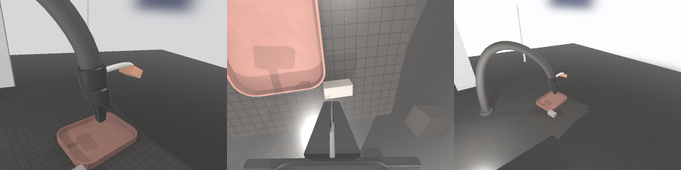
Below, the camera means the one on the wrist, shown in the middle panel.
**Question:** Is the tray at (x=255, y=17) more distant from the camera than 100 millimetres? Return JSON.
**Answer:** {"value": true}

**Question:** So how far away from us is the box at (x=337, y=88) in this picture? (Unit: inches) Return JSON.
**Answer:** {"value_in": 10.7}

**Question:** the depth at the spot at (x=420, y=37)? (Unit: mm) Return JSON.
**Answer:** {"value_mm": 1076}

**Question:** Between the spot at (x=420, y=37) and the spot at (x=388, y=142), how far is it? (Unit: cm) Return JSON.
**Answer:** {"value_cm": 148.3}

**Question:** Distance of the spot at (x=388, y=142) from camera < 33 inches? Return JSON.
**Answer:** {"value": false}

